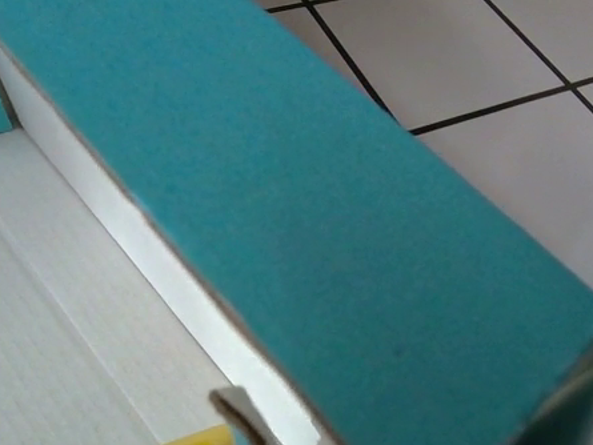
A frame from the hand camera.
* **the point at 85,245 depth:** 190 mm
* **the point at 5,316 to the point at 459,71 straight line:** 221 mm
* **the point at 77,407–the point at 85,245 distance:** 57 mm
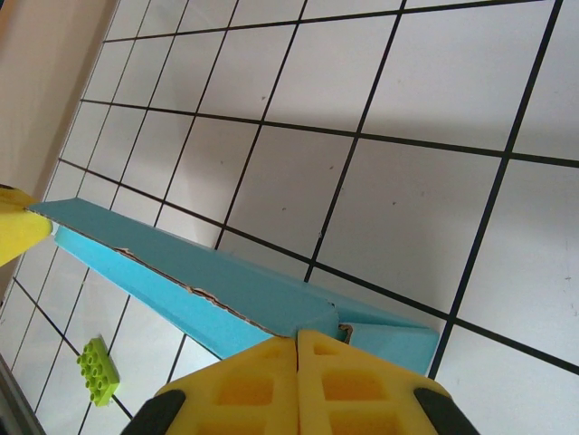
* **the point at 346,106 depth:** 277 mm
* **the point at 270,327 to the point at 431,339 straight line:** 144 mm
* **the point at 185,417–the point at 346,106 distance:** 258 mm
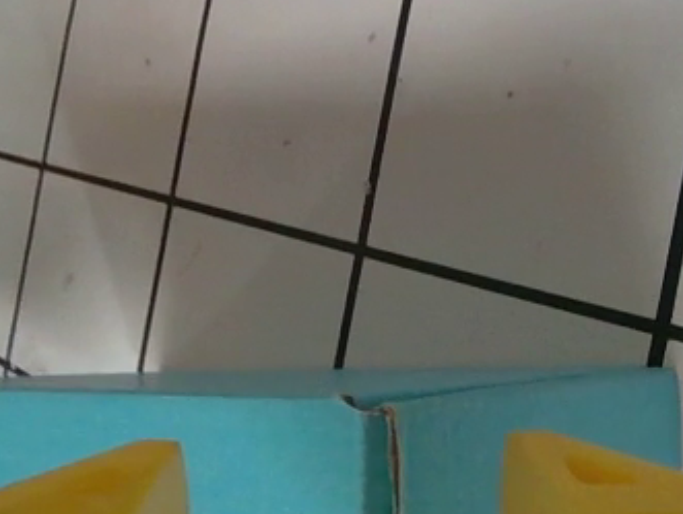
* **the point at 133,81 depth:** 355 mm
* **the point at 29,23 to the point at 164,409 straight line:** 332 mm
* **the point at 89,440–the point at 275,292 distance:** 147 mm
